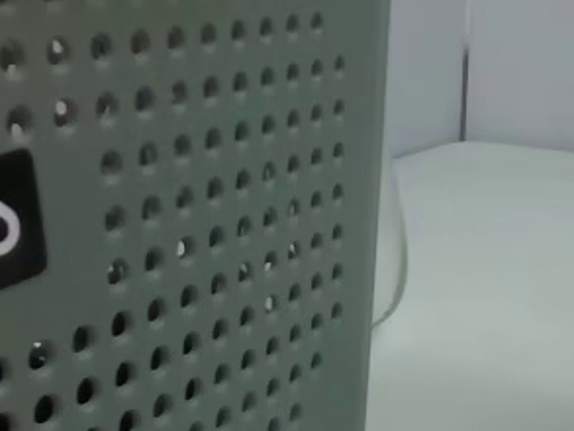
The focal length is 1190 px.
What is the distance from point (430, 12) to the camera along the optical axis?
0.80 m

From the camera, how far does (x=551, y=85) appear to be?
821 millimetres

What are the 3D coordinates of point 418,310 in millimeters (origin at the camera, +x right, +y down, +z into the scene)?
(55, 39, 493)

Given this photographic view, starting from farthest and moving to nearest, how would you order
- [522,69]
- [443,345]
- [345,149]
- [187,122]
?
[522,69] > [443,345] > [345,149] > [187,122]

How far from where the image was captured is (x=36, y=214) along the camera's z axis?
20.6cm

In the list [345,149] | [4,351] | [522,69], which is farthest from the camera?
[522,69]

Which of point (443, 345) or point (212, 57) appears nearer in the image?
point (212, 57)

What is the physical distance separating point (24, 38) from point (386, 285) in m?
0.27

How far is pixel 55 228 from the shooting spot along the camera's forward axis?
0.21 m

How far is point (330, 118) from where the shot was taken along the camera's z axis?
282 millimetres

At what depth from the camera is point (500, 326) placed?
47.3cm

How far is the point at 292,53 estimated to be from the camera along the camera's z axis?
26.4cm

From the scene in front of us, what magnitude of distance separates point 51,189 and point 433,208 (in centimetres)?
47.2

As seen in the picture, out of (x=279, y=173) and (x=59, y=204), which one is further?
(x=279, y=173)

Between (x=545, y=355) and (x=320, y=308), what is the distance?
0.18 meters

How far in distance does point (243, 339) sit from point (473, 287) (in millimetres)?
275

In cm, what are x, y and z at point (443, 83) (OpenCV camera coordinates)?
(10.9, -9.1, 83.3)

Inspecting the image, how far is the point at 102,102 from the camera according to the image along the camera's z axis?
21.9 cm

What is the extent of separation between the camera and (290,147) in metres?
0.27

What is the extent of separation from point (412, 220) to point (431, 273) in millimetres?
100

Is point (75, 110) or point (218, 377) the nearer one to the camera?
point (75, 110)

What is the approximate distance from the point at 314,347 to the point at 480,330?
191mm

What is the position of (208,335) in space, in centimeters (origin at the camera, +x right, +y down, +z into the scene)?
(-1.7, 2.5, 25.1)
